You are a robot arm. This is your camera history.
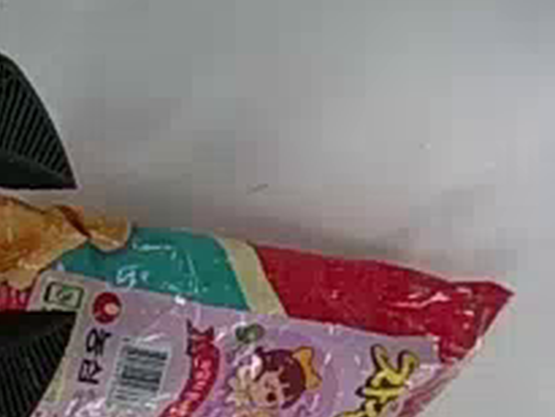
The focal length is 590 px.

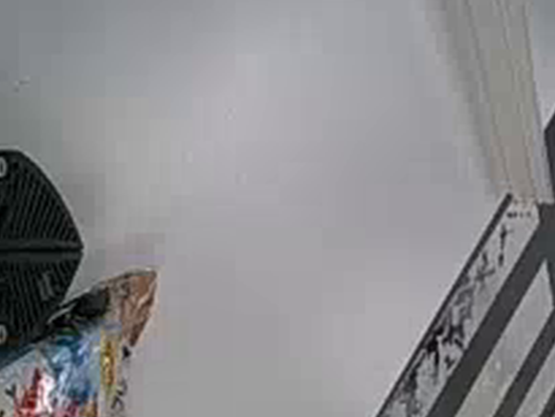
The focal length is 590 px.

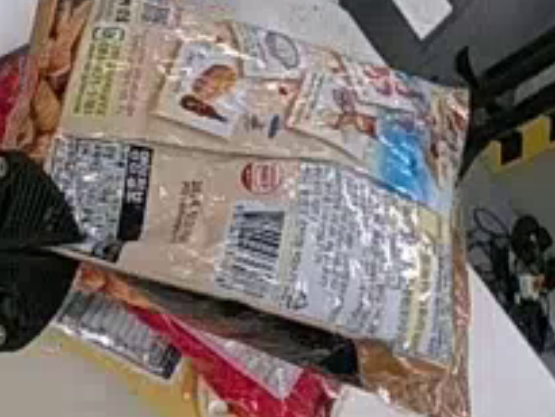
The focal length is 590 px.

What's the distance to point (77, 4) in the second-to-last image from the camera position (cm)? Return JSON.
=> {"estimate_cm": 21}
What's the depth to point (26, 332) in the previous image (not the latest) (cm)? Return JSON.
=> {"estimate_cm": 19}
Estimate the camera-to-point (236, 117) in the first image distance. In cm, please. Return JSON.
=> {"estimate_cm": 25}
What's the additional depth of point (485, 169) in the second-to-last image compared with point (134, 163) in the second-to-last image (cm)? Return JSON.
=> {"estimate_cm": 25}
